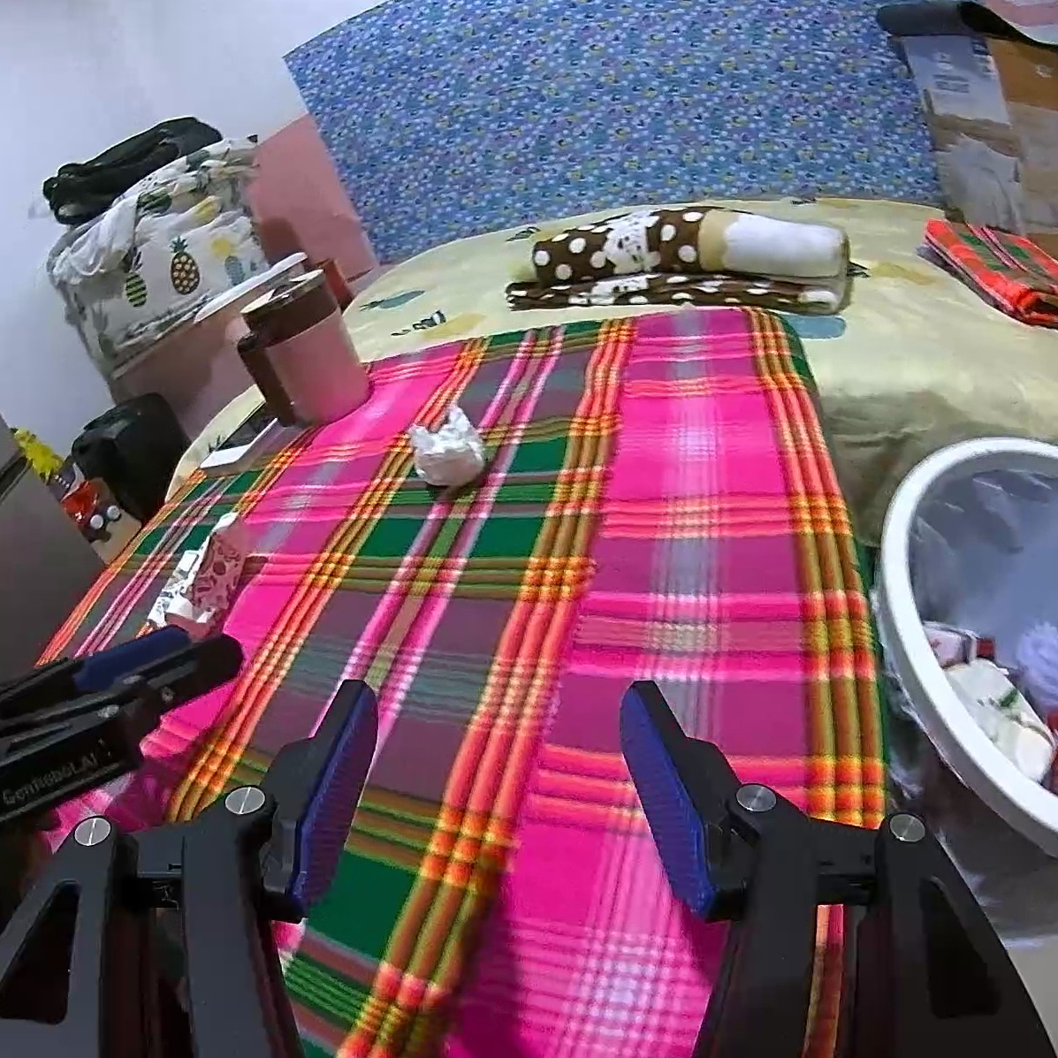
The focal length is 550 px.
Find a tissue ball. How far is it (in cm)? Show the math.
Pixel: (450, 451)
Opposite edges: (435, 428), (463, 485)
Size in the image = √((463 − 435)² + (485 − 428)²) = 64 px
Physical size ≈ 3.8 cm
Distance from the camera = focal length × physical size / size in the image = 550 × 3.8 / 64 = 32.7 cm
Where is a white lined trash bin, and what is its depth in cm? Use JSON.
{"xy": [909, 539], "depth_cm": 20.0}
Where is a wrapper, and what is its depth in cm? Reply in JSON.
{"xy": [211, 579], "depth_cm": 30.6}
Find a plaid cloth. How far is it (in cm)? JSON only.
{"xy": [596, 610], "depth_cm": 23.1}
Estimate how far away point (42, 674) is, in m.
0.169
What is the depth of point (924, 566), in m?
0.234
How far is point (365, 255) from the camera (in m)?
1.458
